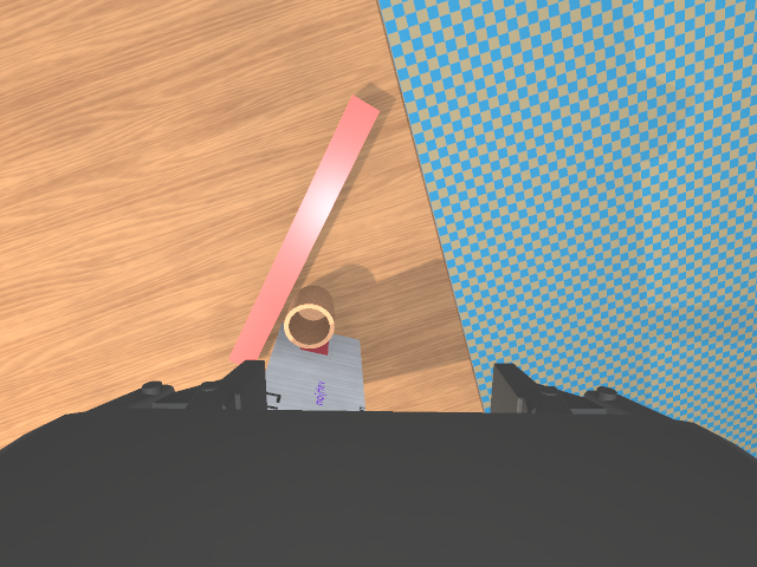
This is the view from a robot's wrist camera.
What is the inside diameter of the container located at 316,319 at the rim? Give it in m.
~0.03 m
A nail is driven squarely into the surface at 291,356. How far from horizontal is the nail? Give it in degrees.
~0 degrees
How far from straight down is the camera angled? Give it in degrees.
~21 degrees
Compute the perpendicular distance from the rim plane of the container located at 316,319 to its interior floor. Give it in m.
~0.04 m
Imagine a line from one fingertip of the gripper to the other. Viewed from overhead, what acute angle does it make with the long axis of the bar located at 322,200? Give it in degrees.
~62 degrees
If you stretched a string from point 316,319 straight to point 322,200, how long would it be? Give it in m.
~0.12 m
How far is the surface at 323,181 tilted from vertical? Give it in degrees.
~90 degrees
